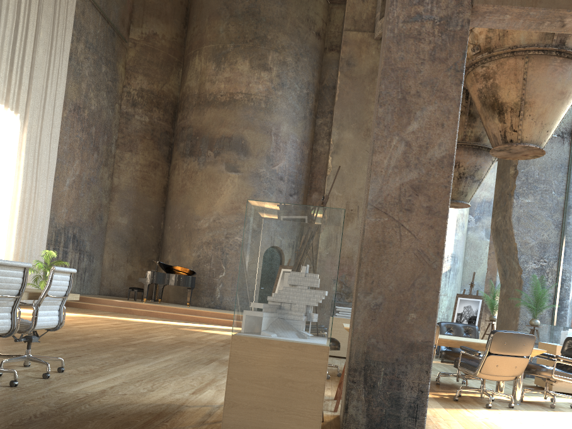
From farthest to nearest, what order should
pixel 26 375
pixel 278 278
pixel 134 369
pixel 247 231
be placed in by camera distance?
pixel 278 278, pixel 247 231, pixel 134 369, pixel 26 375

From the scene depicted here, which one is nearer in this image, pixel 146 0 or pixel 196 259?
pixel 196 259

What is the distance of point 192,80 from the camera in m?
19.6

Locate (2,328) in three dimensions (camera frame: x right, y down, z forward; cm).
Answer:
(-227, 91, 435)

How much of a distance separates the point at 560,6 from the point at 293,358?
3.29 metres

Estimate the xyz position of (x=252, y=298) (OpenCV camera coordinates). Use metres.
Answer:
(-2.70, 6.70, 43.97)

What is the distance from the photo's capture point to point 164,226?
2008 centimetres

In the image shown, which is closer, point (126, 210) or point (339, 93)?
point (339, 93)

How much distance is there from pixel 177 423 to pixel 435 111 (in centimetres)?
298

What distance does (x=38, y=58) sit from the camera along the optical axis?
1388cm

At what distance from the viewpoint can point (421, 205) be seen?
4.21 meters

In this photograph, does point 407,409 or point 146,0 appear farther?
point 146,0

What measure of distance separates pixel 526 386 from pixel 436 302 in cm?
559

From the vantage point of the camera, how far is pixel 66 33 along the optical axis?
15136 millimetres

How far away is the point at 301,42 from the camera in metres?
19.5

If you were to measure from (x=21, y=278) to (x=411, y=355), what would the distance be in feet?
10.3

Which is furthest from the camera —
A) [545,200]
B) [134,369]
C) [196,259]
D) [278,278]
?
[278,278]

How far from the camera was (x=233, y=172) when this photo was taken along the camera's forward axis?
60.0ft

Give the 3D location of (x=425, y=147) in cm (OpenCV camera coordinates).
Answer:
(105, -50, 427)

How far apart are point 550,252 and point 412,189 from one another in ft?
23.9

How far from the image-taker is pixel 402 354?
4.04m

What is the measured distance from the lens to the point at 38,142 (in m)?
13.9

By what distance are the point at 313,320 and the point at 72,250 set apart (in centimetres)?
1810
